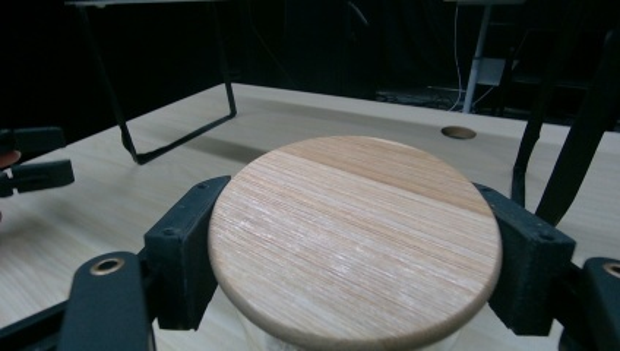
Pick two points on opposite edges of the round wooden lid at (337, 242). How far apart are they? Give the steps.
Actual size ~ 5.5 cm
Endpoints: (209, 242), (499, 242)
Apparent size = 499 - 209 = 290 px
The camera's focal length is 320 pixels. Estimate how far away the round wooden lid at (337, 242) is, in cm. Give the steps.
Depth = focal length * actual size / apparent size = 320 * 5.5 / 290 = 6.1 cm
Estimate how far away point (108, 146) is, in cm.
50.4
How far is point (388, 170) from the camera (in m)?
0.076
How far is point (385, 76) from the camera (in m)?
2.365
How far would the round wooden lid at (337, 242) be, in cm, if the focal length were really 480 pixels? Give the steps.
Depth = focal length * actual size / apparent size = 480 * 5.5 / 290 = 9.1 cm
